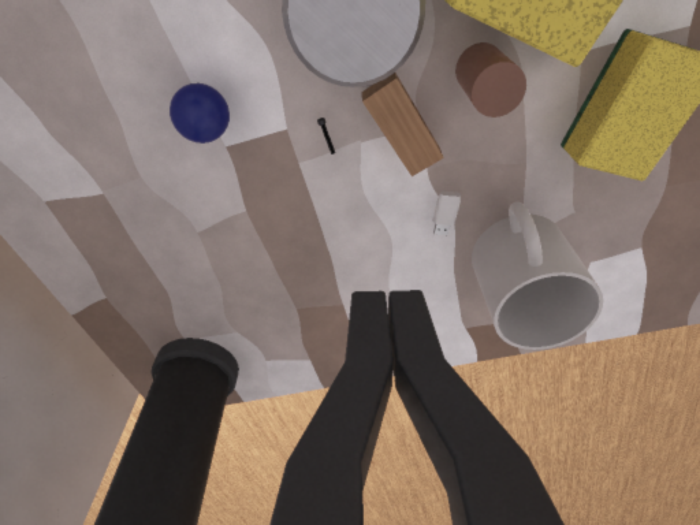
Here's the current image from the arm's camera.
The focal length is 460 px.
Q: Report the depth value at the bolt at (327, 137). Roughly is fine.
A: 14 inches
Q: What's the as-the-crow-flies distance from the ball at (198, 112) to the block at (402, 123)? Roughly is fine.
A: 5 inches
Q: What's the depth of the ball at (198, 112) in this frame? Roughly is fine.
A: 12 inches
